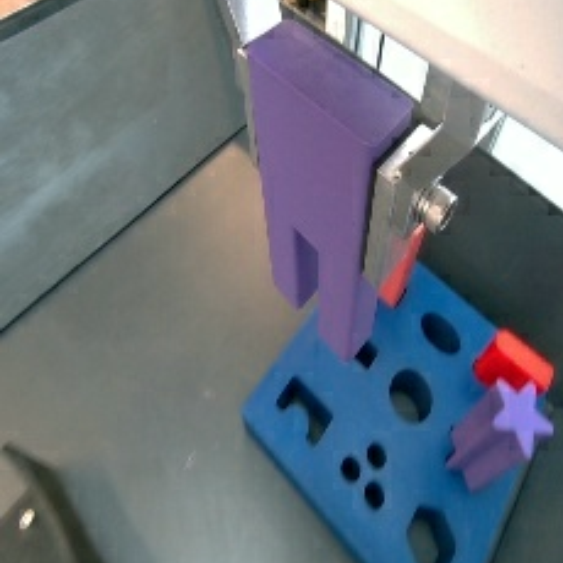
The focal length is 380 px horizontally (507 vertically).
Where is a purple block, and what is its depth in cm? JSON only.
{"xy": [503, 429], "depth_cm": 27.2}
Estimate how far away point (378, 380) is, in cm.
38.8
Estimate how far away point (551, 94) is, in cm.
6.4
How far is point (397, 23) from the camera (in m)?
0.079
